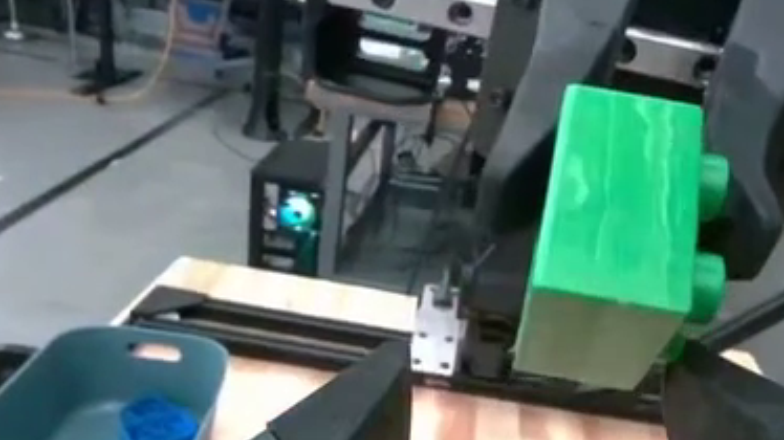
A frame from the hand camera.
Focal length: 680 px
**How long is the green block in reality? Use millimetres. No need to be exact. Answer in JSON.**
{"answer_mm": 43}

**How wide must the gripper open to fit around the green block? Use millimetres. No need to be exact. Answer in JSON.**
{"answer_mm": 25}

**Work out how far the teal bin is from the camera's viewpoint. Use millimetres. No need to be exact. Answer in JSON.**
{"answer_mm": 593}

